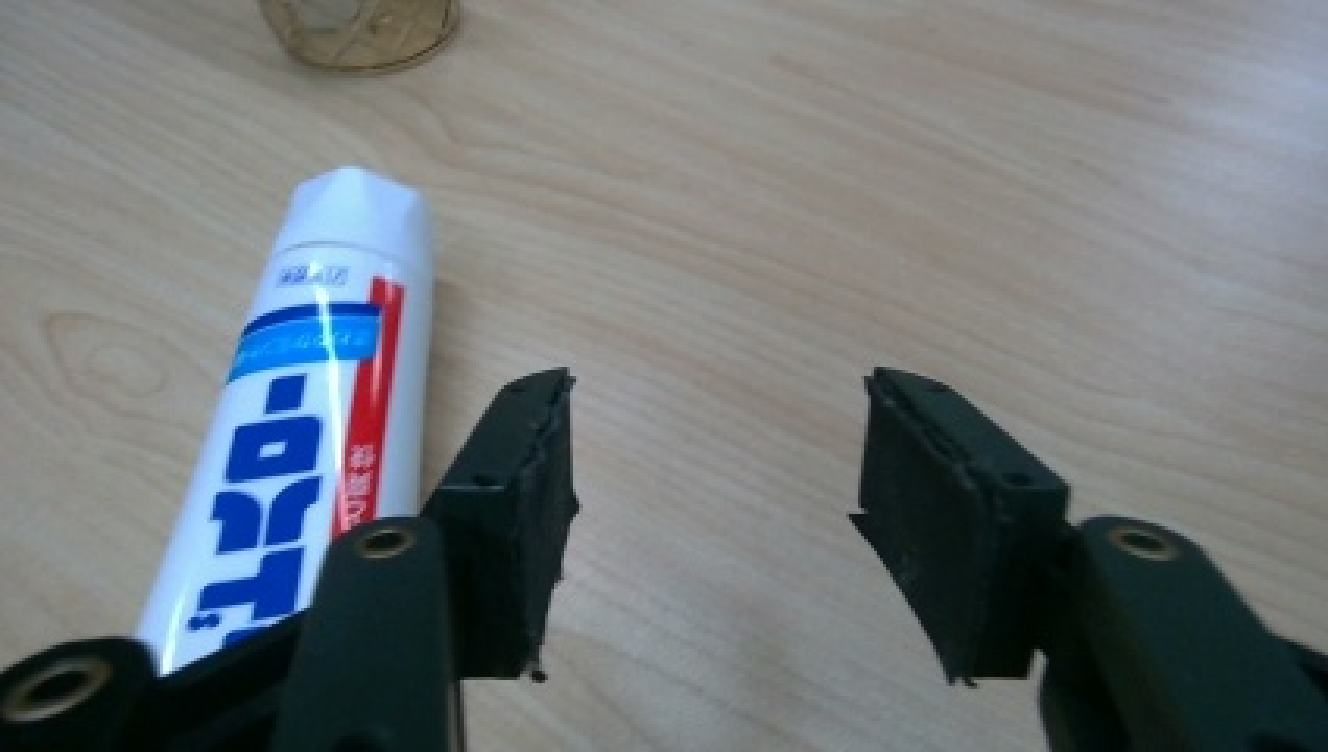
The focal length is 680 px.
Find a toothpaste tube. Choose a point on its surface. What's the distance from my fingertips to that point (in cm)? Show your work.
Where the fingertips would meet: at (716, 415), depth ≈ 11.2 cm
Toothpaste tube: at (305, 471), depth ≈ 13.1 cm
Forward = object depth - fingertip depth = 13.1 - 11.2 = 1.9 cm
Right of the fingertips ≈ -7.8 cm
Down from the fingertips ≈ 1.2 cm
Total distance = √(forward² + right² + down²) = √(1.9² + (-7.8)² + 1.2²) = 8.1 cm
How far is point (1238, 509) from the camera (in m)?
0.165
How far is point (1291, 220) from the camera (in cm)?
22.4
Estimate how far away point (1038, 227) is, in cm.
21.9
